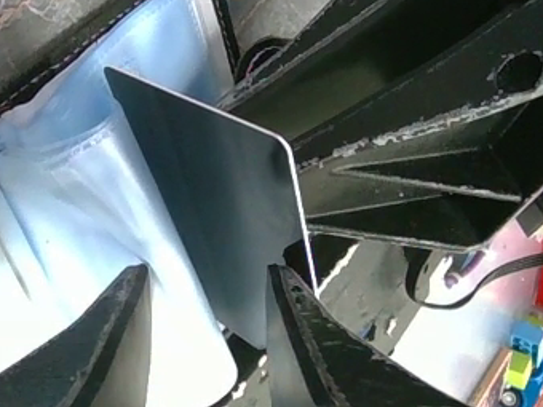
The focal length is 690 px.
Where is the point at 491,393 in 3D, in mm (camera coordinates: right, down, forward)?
(222, 194, 727)

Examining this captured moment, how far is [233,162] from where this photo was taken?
0.141 m

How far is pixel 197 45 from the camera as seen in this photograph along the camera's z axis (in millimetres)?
177

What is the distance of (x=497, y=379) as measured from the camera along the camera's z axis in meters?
0.748

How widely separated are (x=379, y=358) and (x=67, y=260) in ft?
0.283

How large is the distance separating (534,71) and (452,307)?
0.265 metres

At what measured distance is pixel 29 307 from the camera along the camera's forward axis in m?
0.153

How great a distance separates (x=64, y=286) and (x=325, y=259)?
6.49 inches

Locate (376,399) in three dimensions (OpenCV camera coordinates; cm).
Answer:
(1.2, 2.2, 7.9)

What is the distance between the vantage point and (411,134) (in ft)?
0.493

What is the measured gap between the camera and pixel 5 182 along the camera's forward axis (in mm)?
140

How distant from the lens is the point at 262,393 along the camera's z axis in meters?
0.288

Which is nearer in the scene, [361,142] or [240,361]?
[361,142]

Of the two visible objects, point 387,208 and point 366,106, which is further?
point 387,208

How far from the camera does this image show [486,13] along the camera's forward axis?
0.170m

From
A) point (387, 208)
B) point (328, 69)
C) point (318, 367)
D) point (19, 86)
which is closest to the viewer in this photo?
point (318, 367)

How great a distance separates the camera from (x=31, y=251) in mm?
149

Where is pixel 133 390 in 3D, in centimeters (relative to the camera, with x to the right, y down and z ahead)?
(-2.2, 2.9, 10.6)

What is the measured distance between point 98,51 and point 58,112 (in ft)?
0.054

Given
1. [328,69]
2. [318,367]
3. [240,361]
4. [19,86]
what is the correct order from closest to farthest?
[318,367] < [19,86] < [328,69] < [240,361]

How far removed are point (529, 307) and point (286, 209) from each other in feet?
2.485

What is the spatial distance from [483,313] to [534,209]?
1.508 ft
